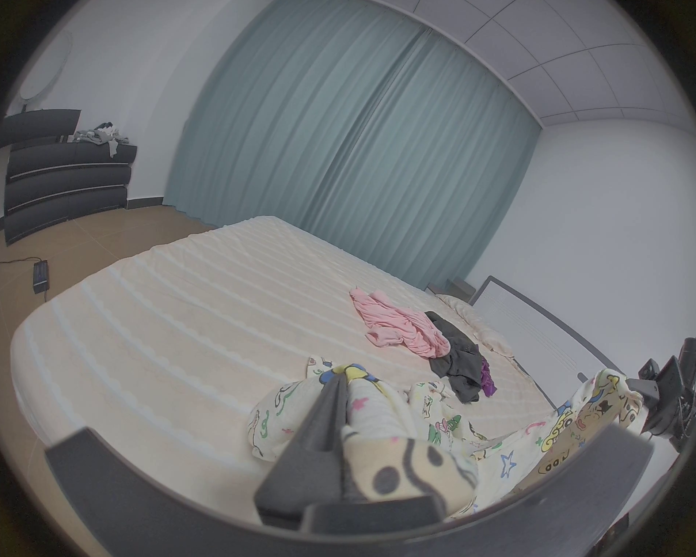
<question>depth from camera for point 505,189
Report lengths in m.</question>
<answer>Roughly 1.52 m.</answer>
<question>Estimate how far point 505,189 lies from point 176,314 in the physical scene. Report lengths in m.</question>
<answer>Roughly 2.55 m.</answer>
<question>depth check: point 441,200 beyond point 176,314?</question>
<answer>Yep.</answer>
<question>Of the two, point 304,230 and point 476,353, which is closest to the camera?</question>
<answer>Point 476,353.</answer>
